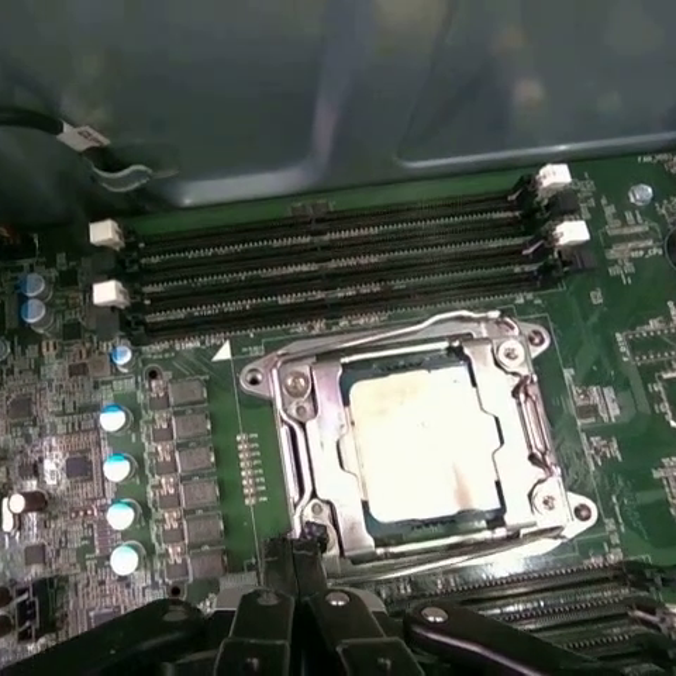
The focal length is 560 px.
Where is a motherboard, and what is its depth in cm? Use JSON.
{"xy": [445, 376], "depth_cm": 17.5}
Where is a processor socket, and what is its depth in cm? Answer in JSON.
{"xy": [417, 451], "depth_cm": 16.9}
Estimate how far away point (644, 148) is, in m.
0.20
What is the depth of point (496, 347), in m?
0.18
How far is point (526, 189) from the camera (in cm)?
18.8
